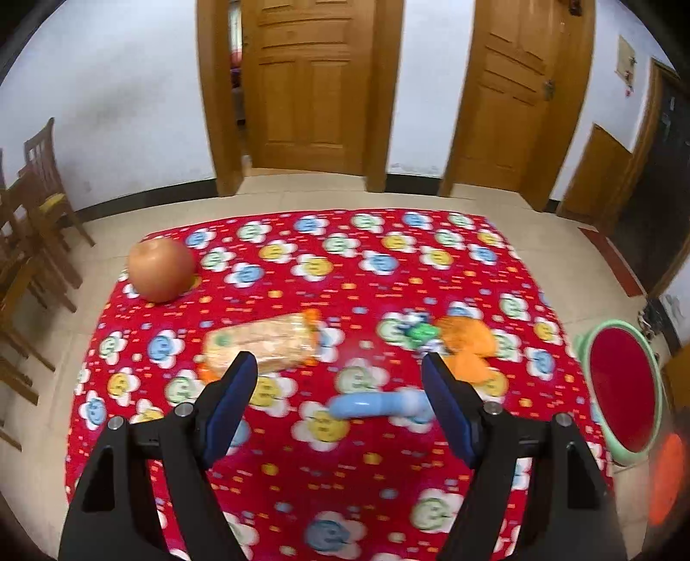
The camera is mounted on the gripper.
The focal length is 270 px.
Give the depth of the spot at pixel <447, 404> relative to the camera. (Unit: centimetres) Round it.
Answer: Approx. 8 centimetres.
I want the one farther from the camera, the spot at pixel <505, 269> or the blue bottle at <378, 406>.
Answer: The spot at pixel <505, 269>.
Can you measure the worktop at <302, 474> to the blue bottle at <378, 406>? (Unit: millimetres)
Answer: Approx. 74 millimetres.
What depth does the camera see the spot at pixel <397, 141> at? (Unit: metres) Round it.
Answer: Approx. 1.25 metres.
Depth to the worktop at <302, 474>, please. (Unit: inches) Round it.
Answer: Approx. 6 inches.
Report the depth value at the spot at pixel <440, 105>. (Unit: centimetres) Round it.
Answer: Approx. 107 centimetres.
